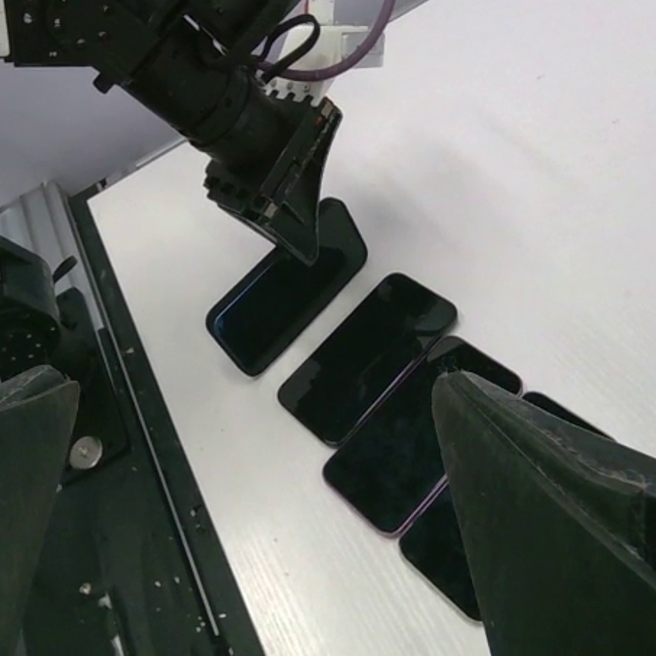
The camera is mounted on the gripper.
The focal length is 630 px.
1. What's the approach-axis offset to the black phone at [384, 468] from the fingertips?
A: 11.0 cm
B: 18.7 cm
A: 11.0 cm
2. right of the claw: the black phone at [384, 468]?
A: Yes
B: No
A: Yes
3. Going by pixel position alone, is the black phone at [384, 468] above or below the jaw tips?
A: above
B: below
B: below
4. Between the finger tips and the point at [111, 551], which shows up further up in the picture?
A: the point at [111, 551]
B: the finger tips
B: the finger tips
